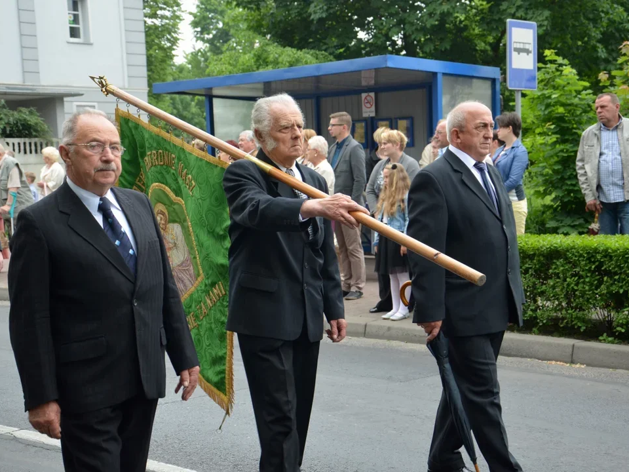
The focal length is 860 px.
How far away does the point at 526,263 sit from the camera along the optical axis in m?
7.76

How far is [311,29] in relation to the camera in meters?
31.0

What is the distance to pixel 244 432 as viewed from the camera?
5.64m

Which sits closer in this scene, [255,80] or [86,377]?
[86,377]

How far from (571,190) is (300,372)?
7.91 meters

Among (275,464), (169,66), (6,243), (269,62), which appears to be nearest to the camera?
(275,464)

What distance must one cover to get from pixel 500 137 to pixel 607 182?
1263mm

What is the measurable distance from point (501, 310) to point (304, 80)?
10.2 m

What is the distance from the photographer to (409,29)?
91.2 ft

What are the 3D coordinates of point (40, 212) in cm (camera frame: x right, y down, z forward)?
(-98, -9, 308)

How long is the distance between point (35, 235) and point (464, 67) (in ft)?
33.0

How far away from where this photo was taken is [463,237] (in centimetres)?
413

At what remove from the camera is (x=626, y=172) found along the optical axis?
30.6 feet

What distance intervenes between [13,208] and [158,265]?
11364mm

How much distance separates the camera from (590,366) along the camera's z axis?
7.15 m

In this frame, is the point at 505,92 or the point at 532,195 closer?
the point at 532,195

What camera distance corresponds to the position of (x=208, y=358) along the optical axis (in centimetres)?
474

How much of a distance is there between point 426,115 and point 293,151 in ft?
32.6

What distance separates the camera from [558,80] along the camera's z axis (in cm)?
1133

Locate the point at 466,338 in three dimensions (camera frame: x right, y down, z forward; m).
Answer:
(0.72, 0.49, 4.11)

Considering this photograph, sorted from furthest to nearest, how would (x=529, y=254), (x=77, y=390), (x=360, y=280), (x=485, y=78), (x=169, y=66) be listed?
(x=169, y=66)
(x=485, y=78)
(x=360, y=280)
(x=529, y=254)
(x=77, y=390)

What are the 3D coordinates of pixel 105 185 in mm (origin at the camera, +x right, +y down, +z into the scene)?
(-771, -188, 3169)
